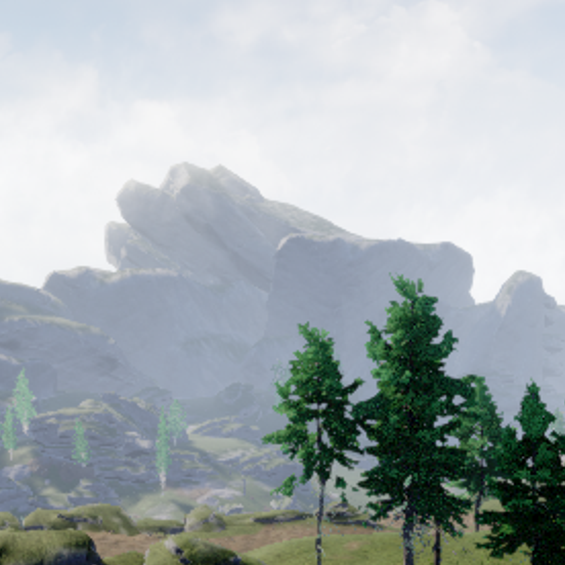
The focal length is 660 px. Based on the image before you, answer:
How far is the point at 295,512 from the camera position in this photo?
6832 cm

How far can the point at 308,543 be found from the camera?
126 feet

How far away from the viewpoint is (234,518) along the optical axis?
66.5m

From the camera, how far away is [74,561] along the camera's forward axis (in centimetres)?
3150

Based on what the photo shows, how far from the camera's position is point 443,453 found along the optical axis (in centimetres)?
2831

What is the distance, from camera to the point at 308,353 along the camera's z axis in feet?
101

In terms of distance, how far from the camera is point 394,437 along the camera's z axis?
90.8 ft

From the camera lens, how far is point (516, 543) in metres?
24.9

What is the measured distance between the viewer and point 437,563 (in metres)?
30.0
